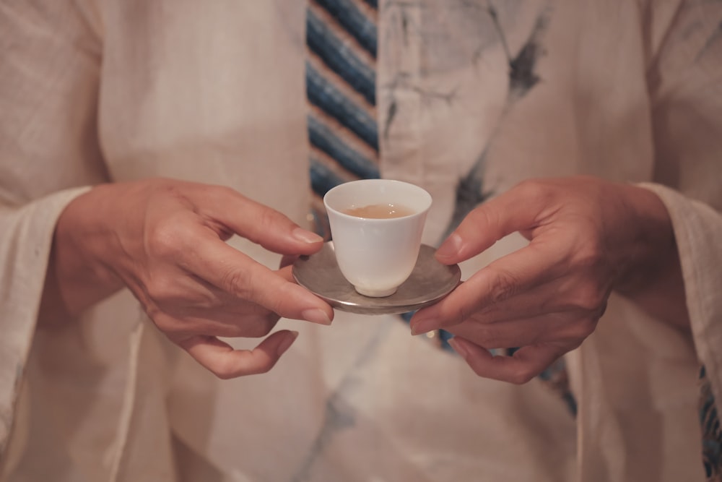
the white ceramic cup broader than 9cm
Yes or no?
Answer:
no
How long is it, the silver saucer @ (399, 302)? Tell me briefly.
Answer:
Roughly 9.7cm at its longest.
